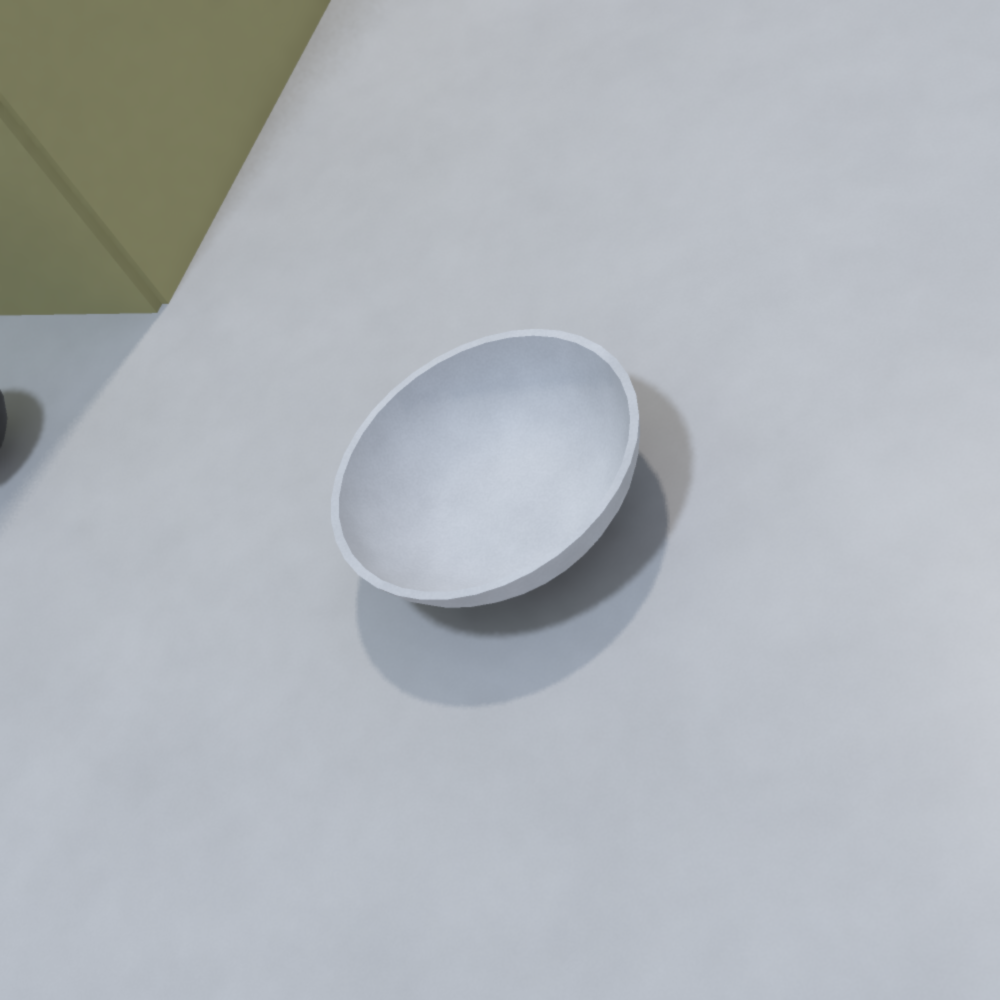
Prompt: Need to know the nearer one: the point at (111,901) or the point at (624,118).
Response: the point at (111,901)

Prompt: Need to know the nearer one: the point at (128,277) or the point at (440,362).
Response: the point at (440,362)

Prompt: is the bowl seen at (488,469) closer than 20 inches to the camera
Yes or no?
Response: no

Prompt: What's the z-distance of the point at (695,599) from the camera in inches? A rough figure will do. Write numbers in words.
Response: twenty-five inches

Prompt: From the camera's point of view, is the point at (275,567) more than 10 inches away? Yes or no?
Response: yes

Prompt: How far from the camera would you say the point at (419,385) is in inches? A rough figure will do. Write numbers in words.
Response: twenty-eight inches

